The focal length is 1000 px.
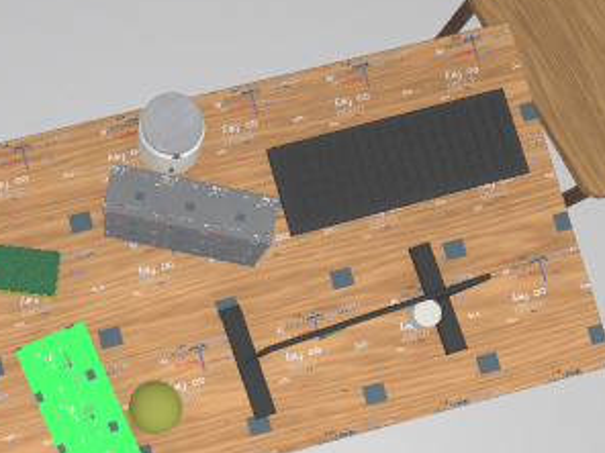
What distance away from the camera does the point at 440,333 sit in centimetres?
143.9

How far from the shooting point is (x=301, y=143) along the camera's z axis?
1455 millimetres

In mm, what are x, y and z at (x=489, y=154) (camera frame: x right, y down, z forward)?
(262, -100, 1498)

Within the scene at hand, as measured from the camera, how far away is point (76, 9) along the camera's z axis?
215.6cm

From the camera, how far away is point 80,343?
127.5cm

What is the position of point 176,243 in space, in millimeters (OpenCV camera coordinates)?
(-171, 24, 1352)

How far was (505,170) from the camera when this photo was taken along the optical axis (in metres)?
1.498

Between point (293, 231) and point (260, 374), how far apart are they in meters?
0.207

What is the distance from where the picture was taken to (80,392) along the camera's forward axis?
1262mm

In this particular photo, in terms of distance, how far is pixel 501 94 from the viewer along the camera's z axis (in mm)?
1524

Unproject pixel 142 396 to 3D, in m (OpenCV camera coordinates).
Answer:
(-0.211, 0.225, 1.296)

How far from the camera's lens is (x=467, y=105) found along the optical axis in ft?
4.947

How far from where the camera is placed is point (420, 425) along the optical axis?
210.4 centimetres
